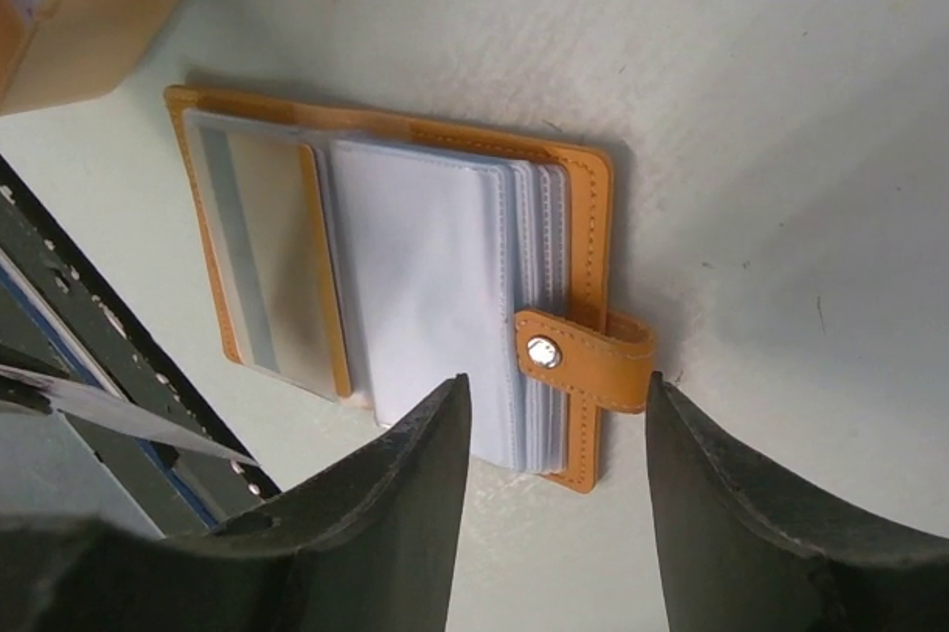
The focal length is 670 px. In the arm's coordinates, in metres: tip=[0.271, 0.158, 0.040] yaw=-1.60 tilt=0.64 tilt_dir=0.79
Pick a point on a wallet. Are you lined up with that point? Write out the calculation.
Wallet: pixel (404, 230)
Going straight down, the gripper lands at: (589, 357)
Error right in the image ≈ -0.058 m
Error up in the image ≈ 0.021 m
Image right, in the arm's axes = (cos(yaw), sin(yaw)) = (cos(-1.60), sin(-1.60)) = (-0.029, -1.000)
Image up, in the arm's axes = (-sin(yaw), cos(yaw)) = (1.000, -0.029)
Move = error right × image right + error up × image up = -0.058 × (-0.029, -1.000) + 0.021 × (1.000, -0.029) = (0.023, 0.057) m
Goal = tip + move = (0.271, 0.158) + (0.023, 0.057) = (0.294, 0.215) m
Distance to move = √(0.023² + 0.057²) = 0.061 m
Lined up (within 0.02 m)? 0.061 ≥ 0.02, so no
